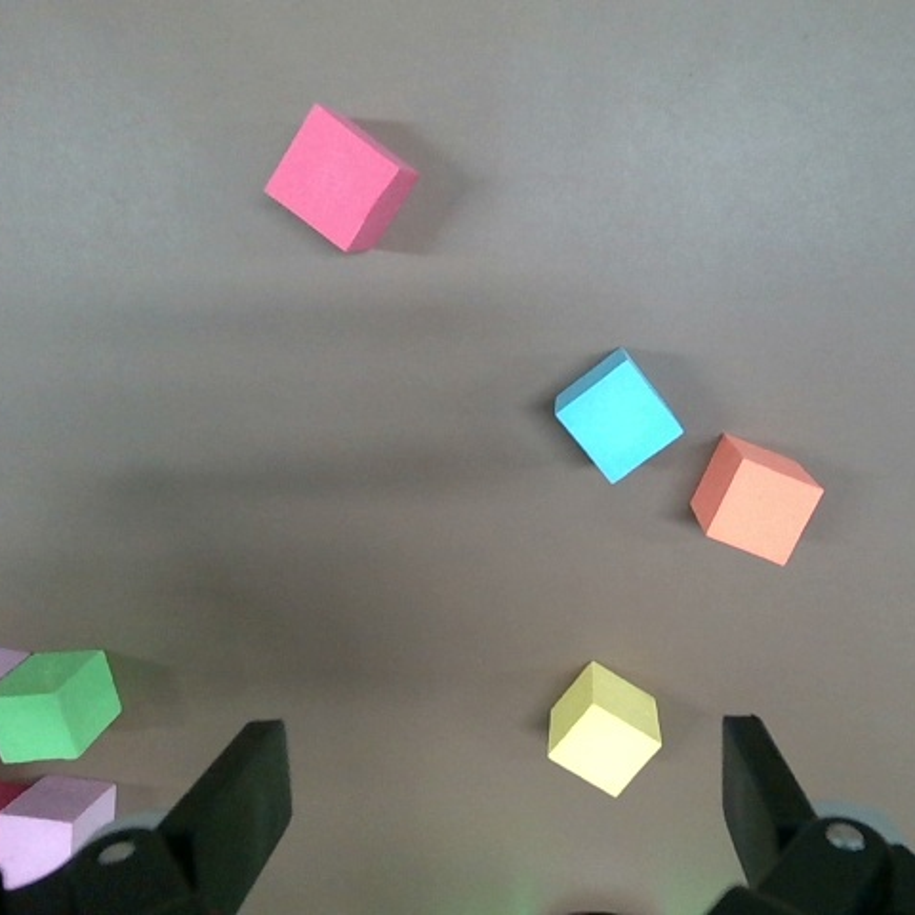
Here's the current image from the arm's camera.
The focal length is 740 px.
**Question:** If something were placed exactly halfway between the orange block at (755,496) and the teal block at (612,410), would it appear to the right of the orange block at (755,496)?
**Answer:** No.

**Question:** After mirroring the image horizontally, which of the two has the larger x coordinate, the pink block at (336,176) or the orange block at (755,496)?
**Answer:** The pink block.

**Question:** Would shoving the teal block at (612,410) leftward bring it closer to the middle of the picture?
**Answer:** Yes.

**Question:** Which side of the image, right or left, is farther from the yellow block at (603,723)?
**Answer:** Left.

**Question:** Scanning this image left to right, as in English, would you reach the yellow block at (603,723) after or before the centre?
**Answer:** After.

